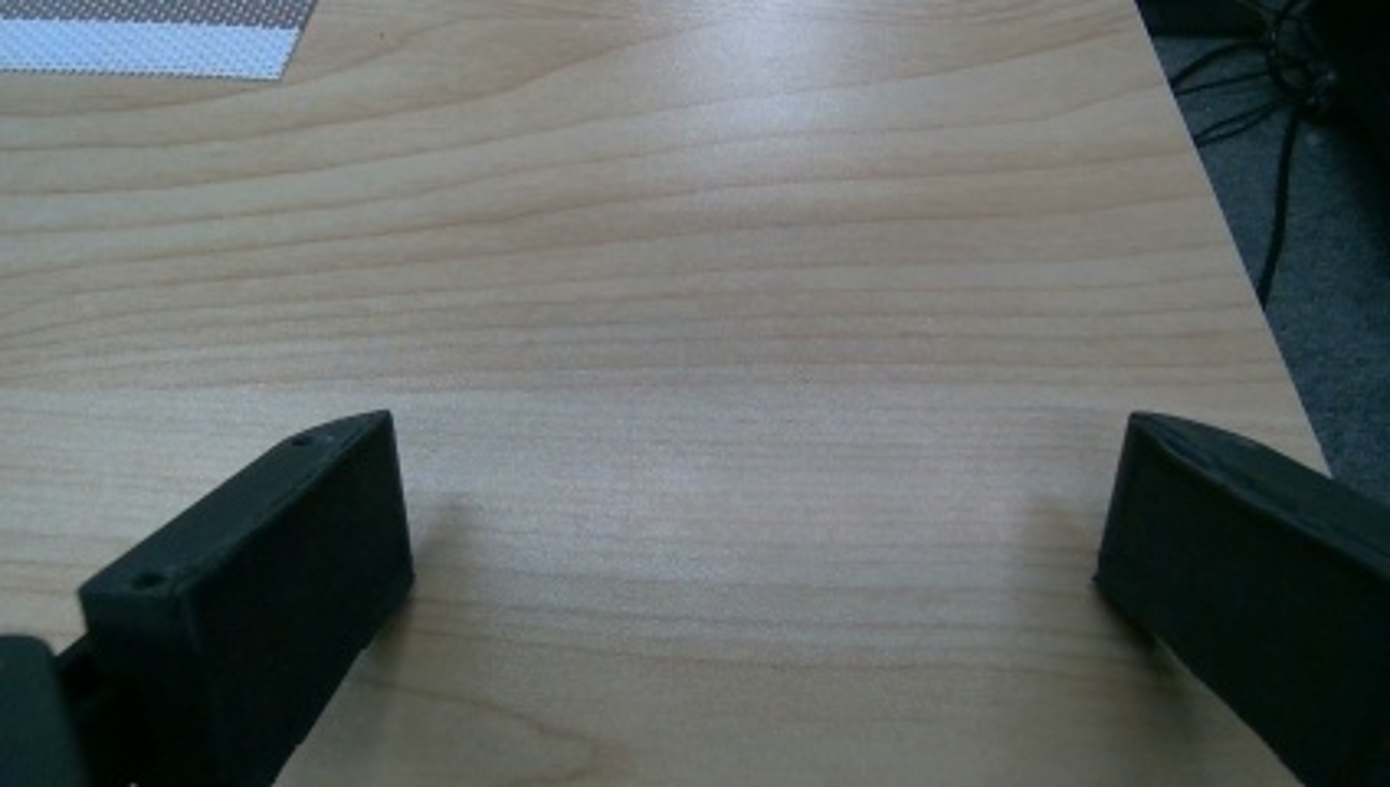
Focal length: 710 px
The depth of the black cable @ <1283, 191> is eighty-nine centimetres.
